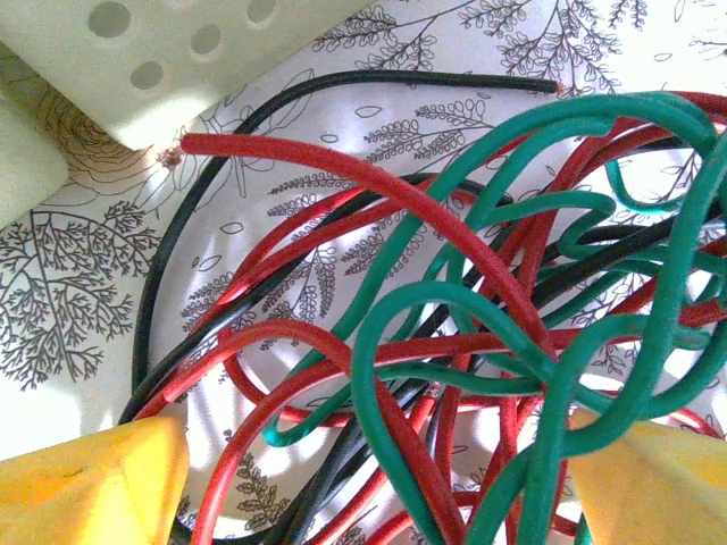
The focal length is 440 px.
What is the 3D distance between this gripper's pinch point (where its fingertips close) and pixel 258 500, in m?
0.030

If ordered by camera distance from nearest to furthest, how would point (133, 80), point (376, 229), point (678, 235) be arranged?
1. point (678, 235)
2. point (133, 80)
3. point (376, 229)

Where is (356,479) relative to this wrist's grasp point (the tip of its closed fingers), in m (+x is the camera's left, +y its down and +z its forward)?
(0.004, 0.011, 0.004)

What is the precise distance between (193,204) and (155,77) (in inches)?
1.17

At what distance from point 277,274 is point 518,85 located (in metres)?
0.083

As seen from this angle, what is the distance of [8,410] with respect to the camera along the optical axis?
0.325 ft

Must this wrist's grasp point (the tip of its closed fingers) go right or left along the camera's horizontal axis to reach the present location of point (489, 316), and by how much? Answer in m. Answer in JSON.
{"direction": "right", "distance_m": 0.017}

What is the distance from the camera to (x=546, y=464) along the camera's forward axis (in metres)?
0.060

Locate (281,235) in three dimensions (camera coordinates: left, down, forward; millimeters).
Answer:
(21, -9, 107)

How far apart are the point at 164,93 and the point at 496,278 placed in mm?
84

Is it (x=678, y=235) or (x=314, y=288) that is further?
(x=314, y=288)

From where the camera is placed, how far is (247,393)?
0.325 feet

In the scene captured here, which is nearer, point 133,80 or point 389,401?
point 389,401

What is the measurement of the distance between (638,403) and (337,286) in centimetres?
6.6

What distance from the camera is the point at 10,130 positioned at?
8.6 centimetres

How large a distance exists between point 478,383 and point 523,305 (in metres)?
0.019

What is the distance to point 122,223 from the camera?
0.110 meters

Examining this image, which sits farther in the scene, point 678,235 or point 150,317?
point 150,317

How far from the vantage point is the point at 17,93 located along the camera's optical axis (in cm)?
11.8

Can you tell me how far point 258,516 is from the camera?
0.313 ft

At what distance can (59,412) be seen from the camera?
0.099m

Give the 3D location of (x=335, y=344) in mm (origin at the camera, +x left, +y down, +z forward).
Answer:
(5, 12, 76)

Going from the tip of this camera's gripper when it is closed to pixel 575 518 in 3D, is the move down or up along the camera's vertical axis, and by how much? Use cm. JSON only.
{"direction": "down", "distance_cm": 2.0}

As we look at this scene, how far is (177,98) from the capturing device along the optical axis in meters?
0.103

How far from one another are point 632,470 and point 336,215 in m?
0.077

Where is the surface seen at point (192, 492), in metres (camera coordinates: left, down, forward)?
(0.038, 0.048, 0.096)

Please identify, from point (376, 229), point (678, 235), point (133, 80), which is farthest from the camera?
point (376, 229)
